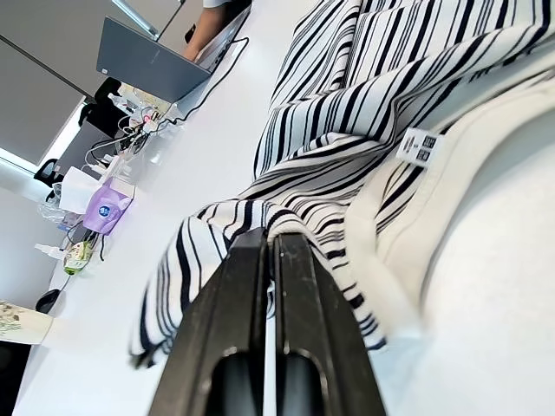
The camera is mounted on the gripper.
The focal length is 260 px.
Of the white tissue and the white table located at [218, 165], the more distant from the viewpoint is the white tissue.
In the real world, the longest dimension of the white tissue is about 10.8 centimetres.
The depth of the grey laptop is 74.4 centimetres.
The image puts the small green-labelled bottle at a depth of 68.5 centimetres.
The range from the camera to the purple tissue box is 65.0 centimetres.
